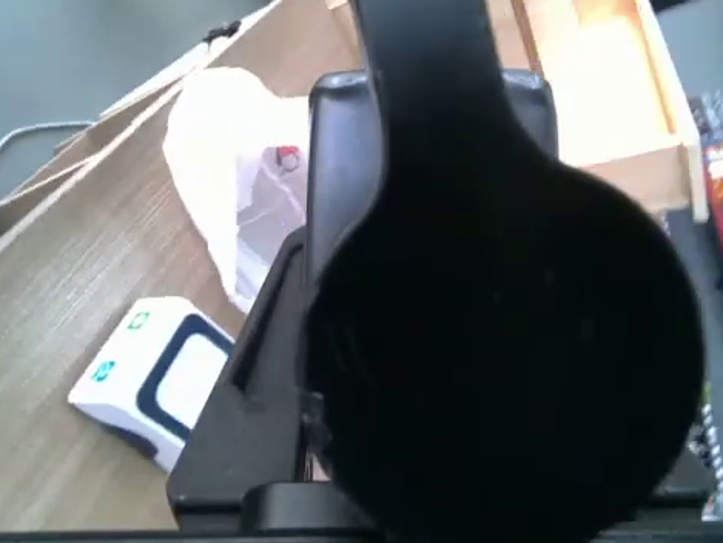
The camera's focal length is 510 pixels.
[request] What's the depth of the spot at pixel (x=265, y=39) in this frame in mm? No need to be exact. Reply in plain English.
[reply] The estimated depth of the spot at pixel (x=265, y=39) from the camera is 621 millimeters.
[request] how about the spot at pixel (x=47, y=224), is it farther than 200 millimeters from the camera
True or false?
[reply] True
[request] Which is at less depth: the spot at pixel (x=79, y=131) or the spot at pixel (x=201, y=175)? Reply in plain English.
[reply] Measured from the camera, the closer of the spot at pixel (x=79, y=131) and the spot at pixel (x=201, y=175) is the spot at pixel (x=201, y=175).
